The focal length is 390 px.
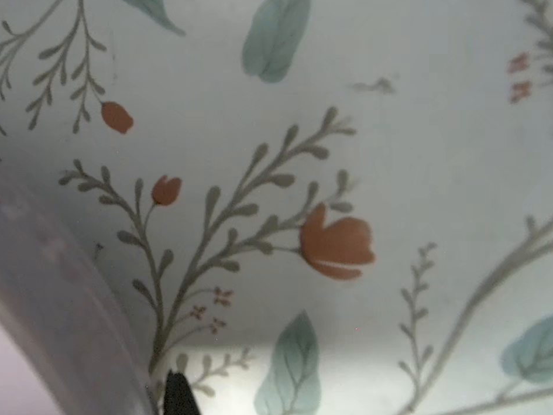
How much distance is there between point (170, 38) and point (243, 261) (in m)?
0.06

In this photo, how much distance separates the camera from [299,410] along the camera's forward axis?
11.0 cm

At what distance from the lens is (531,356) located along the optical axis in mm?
106

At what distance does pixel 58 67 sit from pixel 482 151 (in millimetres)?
103

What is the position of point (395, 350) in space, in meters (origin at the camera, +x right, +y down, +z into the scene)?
(0.024, 0.030, 0.107)

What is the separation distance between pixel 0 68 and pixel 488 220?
5.02 inches

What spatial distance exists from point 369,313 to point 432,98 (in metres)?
0.05

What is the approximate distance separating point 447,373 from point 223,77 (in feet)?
0.26

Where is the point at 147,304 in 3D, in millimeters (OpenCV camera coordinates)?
(-36, 25, 107)

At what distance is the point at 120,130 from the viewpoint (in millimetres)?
99

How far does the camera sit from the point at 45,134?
99 mm

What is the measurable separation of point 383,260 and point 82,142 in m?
0.08

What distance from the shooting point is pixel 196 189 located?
0.333ft

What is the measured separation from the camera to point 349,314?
0.347ft

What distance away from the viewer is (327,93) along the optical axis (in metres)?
0.10

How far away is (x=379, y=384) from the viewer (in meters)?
0.11

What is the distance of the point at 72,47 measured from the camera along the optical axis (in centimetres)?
9.5

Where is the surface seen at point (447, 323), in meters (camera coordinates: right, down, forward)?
(0.034, 0.023, 0.105)
